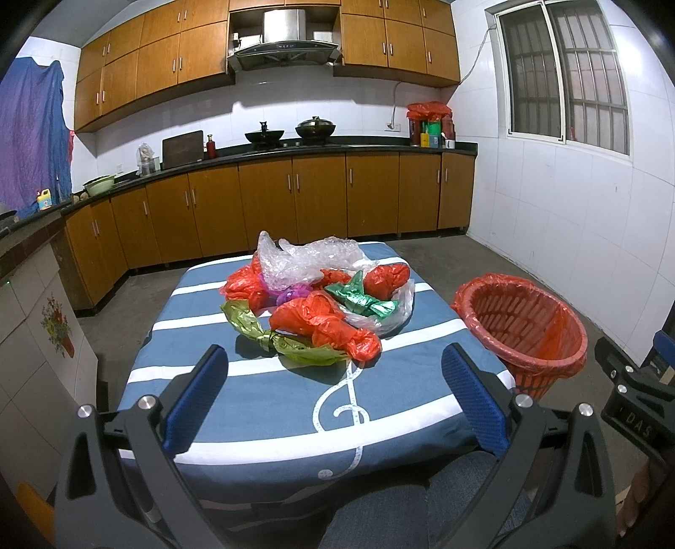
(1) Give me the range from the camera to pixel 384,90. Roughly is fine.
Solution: Somewhere near 2.00 metres.
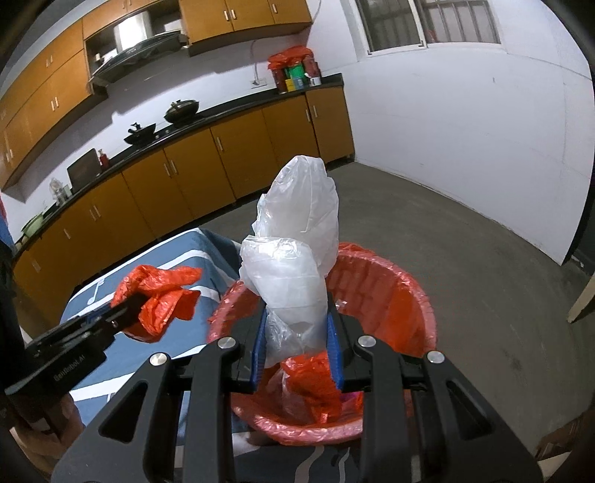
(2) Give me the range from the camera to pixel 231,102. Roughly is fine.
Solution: Somewhere near 1.86 metres.
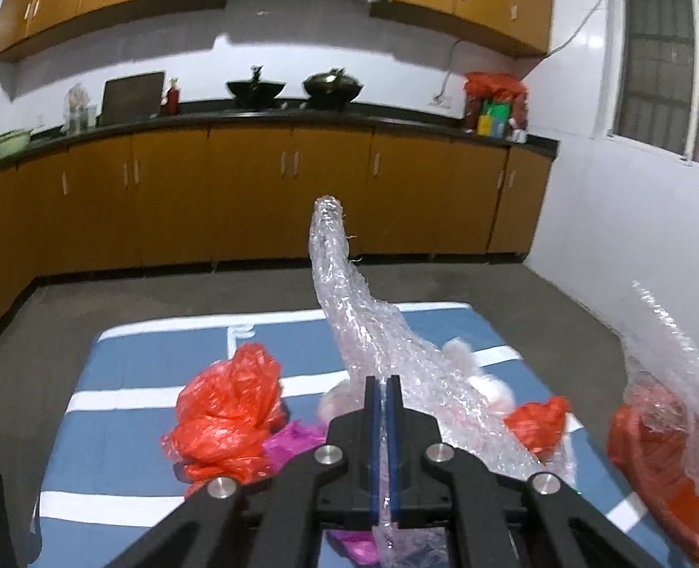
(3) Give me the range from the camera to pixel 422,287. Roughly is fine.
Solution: Somewhere near 1.71 metres.
